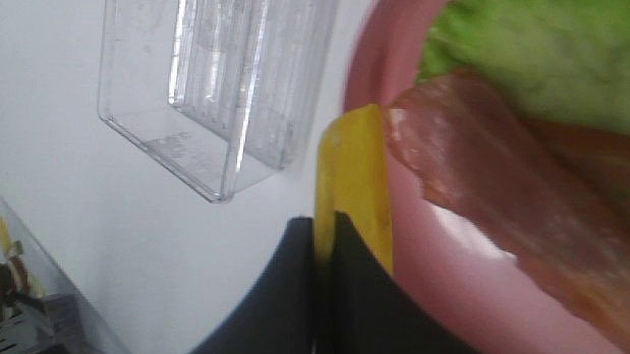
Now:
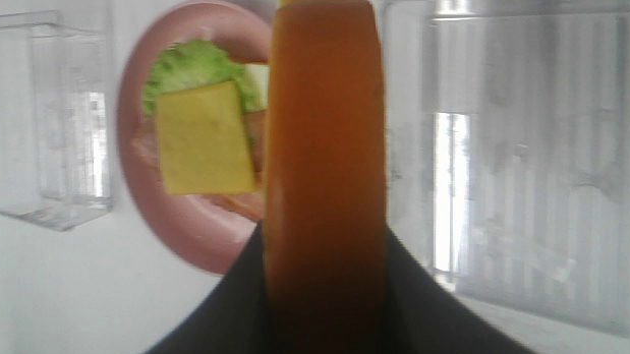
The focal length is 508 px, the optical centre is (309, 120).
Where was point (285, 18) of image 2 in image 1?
moved
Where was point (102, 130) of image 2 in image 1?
[296, 49]
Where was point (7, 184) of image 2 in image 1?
[128, 77]
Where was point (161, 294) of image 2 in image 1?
hidden
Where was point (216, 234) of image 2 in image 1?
[491, 314]
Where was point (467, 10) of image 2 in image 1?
out of view
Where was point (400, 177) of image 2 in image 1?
out of view
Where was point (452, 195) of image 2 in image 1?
out of view
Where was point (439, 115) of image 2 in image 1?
out of view
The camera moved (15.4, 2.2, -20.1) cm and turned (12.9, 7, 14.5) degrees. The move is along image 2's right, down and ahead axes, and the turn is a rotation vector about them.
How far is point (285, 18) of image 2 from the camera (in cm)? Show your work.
Same point in image 1: it moved, so can't triangulate
Estimated depth ≈ 8.6 cm
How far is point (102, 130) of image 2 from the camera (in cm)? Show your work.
Same point in image 1: (296, 49)
Lens distortion: small
Without the rotation = (296, 49) rotated by (-12.9, -7, -14.5) degrees = (231, 176)
Parallax in x = 231 − 102 = 129 px
Pixels from centre = 231 − 309 = -78 px
Depth = (focal length × move right − pixels from centre × move ahead) / parallax = (508 × 15.4 − (-78) × (-20.1)) / 129 = (7823.2 − 1567.8) / 129 = 6255.4 / 129 = 48.5 cm
